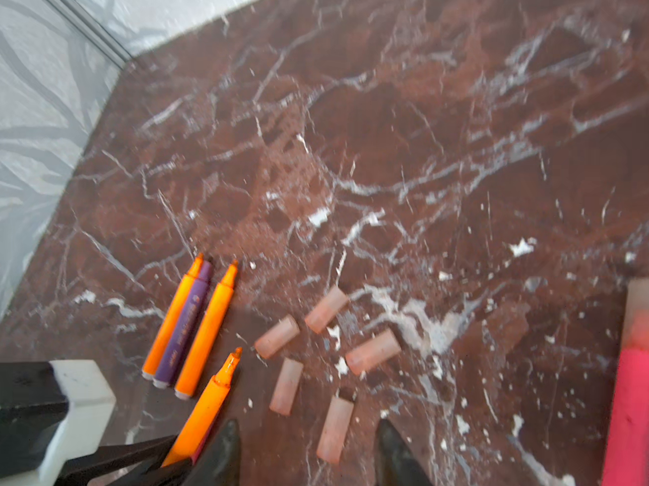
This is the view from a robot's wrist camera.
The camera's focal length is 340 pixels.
(1) Suppose a radar at the camera lens pinged once. Would the echo off the caps at x=336, y=429 arrive before the echo off the pink pen at x=632, y=406?
Solution: No.
(2) Would panning the wrist camera slightly right bring the cap at x=647, y=303 nearer the image centre?
Solution: Yes.
(3) A curtain is raised over the photo from its bottom edge. Which of the pink pen at x=632, y=406 or the cap at x=647, y=303 gets covered first?
Solution: The pink pen.
(4) In a mirrored copy of this image, which would be further right, the caps at x=336, y=429 or the pink pen at x=632, y=406?
Solution: The caps.
(5) Suppose a cable pulls the caps at x=336, y=429 and the pink pen at x=632, y=406 toward the lens at the same speed. Does the caps at x=336, y=429 arrive first?
Solution: No.
(6) Should the gripper head right in the camera's view if it wants to get sideways closer to the pink pen at x=632, y=406?
Solution: Yes.
